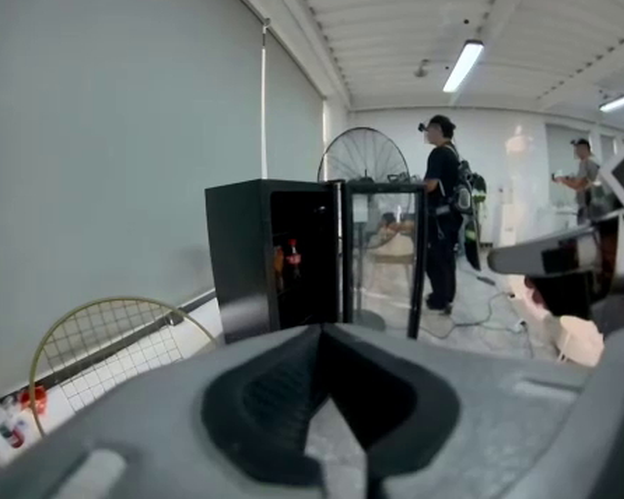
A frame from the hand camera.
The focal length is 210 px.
Of the spot at 232,58 and the spot at 210,55, which lies nearer to the camera? Reply in plain English.
Looks like the spot at 210,55.
What's the distance from my viewpoint to the spot at 272,113? I need it in inches. Reply in plain English.
Its depth is about 62.9 in.
So how far is the spot at 210,55 from the spot at 209,385? I need it in inches. Reply in plain English.
I'd say 60.9 in.
What's the depth to the spot at 325,38? I need it in inches. Reply in plain English.
The depth is 71.0 in.
How much farther off is the spot at 209,224 than the spot at 209,385? I need it in inches. Reply in plain English.
28.4 in more distance.
